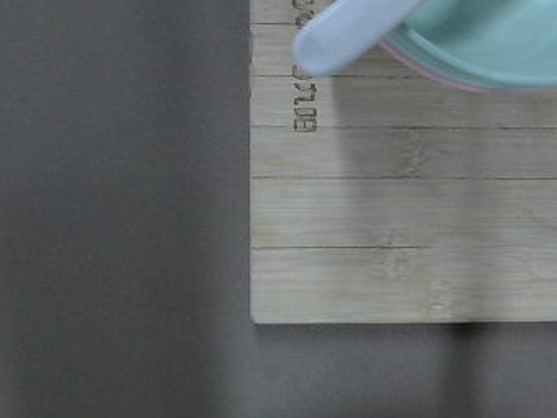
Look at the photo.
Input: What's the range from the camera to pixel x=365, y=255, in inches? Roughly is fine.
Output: 13 in
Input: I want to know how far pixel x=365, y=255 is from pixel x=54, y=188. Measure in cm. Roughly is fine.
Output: 14 cm
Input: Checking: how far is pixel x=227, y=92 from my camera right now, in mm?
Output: 341 mm
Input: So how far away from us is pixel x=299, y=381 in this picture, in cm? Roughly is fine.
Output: 34 cm
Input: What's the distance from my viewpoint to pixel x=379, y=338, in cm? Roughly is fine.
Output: 34 cm
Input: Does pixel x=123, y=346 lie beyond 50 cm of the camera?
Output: no
